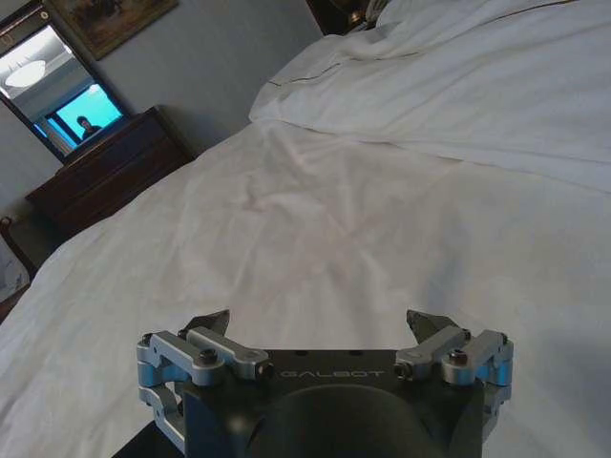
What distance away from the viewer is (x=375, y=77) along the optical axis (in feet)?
1.947

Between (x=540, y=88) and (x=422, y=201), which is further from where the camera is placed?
(x=422, y=201)

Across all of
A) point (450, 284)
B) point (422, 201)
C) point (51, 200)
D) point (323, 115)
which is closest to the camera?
point (450, 284)

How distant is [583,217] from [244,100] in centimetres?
336.2

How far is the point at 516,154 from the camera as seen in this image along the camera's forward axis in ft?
1.105

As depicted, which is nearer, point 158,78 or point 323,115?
point 323,115

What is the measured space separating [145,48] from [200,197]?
2.746 metres

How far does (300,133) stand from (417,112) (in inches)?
17.50

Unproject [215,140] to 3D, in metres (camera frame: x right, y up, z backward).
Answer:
(-0.774, 0.828, -3.371)

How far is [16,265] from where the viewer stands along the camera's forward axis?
2.741 metres

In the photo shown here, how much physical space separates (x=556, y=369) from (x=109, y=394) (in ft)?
1.591

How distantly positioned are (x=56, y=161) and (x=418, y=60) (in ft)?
11.124

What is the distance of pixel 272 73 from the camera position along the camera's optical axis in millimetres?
3284

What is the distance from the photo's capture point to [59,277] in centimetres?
105.2

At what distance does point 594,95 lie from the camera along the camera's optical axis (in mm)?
294

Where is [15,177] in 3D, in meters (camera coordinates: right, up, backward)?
(-2.350, 0.450, -3.055)

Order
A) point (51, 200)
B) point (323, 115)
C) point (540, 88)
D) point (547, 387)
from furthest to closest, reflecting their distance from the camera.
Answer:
1. point (51, 200)
2. point (323, 115)
3. point (540, 88)
4. point (547, 387)

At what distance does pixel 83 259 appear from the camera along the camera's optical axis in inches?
42.51

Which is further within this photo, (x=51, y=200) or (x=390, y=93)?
(x=51, y=200)

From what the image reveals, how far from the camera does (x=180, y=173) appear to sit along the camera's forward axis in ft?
4.595

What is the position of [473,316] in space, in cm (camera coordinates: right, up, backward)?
(12.4, -6.1, -27.0)

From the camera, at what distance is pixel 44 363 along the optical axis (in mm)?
623

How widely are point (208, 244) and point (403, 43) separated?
1.713ft
